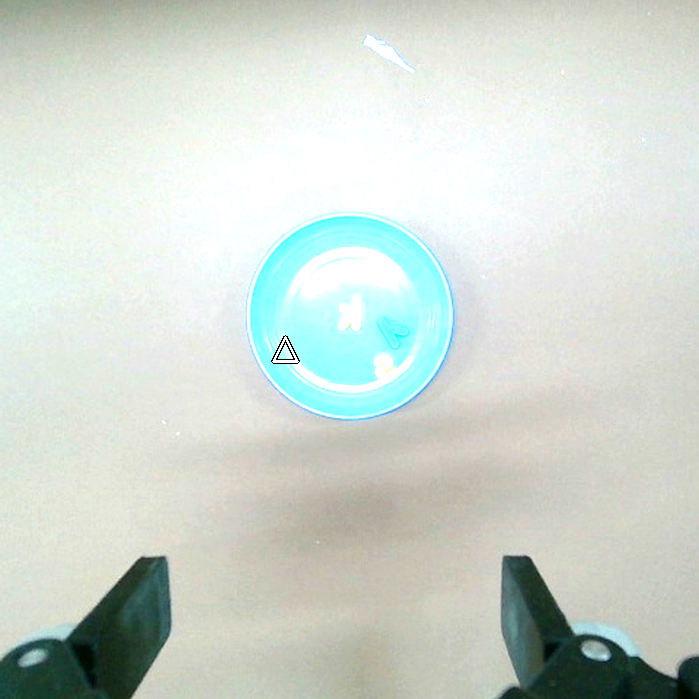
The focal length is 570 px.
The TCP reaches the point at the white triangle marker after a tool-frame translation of 7.6 centimetres to the left, 3.3 centimetres up and 40.0 centimetres forward.
